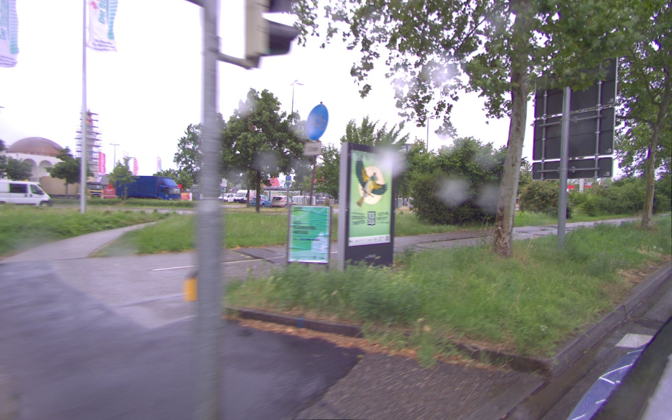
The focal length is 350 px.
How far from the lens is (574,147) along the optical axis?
9352 mm

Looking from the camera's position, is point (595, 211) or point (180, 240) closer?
point (180, 240)

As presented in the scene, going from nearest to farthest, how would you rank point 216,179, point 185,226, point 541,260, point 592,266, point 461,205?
point 216,179 < point 592,266 < point 541,260 < point 185,226 < point 461,205

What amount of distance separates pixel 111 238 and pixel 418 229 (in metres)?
11.0

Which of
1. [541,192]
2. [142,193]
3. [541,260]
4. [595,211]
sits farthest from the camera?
[142,193]

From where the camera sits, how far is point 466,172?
20.1 metres

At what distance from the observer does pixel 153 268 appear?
6523 mm

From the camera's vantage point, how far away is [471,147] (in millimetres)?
19467

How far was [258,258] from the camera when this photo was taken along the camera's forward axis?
804cm

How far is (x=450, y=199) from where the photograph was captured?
18010mm

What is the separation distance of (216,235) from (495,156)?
16019 mm

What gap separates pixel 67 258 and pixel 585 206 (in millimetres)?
41468

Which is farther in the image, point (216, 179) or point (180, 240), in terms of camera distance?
point (180, 240)

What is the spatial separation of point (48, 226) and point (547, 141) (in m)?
14.2

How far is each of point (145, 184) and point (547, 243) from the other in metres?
43.7

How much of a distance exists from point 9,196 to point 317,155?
97.4ft

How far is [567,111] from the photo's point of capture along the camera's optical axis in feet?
30.3

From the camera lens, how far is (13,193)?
25.0 meters

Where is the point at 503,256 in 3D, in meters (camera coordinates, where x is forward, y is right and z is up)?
(6.62, 3.28, -0.92)

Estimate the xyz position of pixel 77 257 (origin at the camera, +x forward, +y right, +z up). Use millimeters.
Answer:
(7447, -5439, -1061)

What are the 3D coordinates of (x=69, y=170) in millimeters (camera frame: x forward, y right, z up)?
(41303, -31142, 4011)

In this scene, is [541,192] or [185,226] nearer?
[185,226]

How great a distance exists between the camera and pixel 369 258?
6696mm
